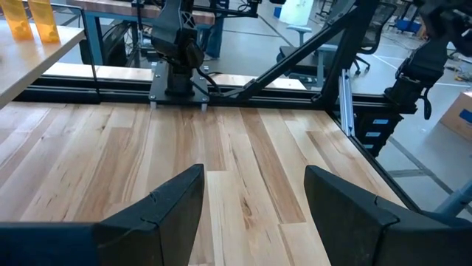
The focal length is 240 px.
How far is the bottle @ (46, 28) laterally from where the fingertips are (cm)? 27.6 centimetres to the left, approximately.
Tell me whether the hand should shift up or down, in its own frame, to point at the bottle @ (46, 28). Go up.
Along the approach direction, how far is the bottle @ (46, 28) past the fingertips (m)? Approximately 0.262 metres.
